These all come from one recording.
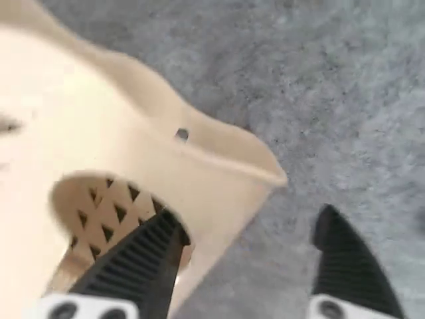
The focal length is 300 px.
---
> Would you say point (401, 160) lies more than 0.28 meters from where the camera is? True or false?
False
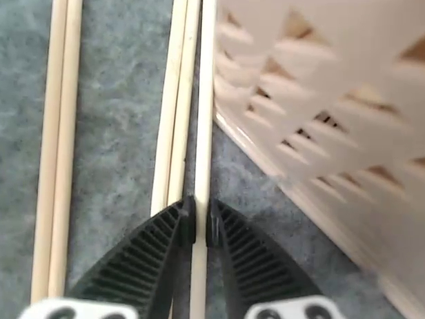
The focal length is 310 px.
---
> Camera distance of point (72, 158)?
0.140 meters
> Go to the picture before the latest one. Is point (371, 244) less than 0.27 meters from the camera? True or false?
True
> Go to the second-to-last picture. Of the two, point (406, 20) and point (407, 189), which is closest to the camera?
Point (406, 20)
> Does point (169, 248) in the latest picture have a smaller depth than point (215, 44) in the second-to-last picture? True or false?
True
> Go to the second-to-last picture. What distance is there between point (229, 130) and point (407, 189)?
0.106 meters
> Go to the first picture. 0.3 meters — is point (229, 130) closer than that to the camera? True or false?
True
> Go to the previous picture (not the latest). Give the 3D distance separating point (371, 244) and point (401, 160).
0.054 meters
